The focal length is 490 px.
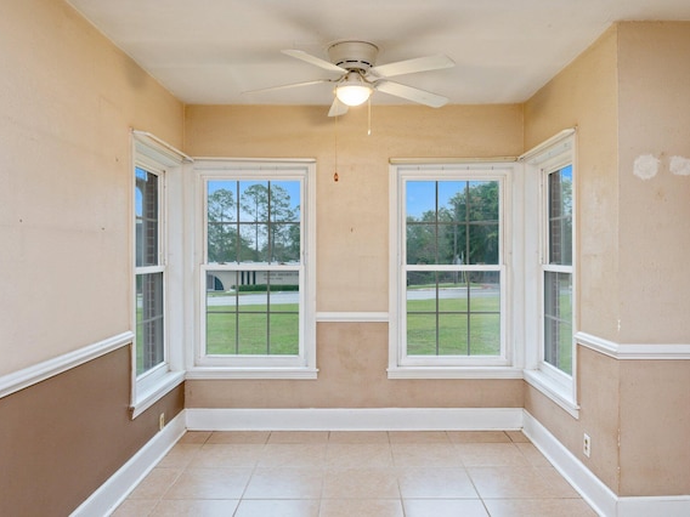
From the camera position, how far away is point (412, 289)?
157 inches

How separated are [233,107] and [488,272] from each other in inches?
96.4

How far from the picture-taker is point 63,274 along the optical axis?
2.25 meters

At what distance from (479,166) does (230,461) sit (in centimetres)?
288

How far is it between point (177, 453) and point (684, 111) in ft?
12.3

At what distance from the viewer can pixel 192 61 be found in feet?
9.85

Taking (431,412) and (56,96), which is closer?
(56,96)

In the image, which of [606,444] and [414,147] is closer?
[606,444]

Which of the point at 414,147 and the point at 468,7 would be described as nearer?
the point at 468,7

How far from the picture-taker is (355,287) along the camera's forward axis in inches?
152

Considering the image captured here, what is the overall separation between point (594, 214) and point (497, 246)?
1262 millimetres

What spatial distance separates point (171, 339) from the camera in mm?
3829

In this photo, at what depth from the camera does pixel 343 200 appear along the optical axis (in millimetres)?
3858

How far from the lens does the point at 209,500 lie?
9.18ft

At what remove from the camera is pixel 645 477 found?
251 cm

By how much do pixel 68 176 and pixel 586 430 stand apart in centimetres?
310

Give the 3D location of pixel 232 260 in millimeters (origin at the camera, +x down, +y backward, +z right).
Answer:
(15, -3976, -918)

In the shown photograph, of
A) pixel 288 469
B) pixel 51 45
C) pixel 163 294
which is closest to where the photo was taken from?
pixel 51 45

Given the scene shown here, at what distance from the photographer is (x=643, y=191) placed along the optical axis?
2.49 m

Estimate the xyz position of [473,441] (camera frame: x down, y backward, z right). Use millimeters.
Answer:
(1373, -3637, 963)

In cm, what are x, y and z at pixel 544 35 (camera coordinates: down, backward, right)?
(-122, -265, 109)

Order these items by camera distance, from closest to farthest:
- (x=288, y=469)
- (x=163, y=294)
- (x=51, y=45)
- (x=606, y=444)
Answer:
(x=51, y=45) → (x=606, y=444) → (x=288, y=469) → (x=163, y=294)

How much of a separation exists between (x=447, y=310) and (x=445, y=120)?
1.53 meters
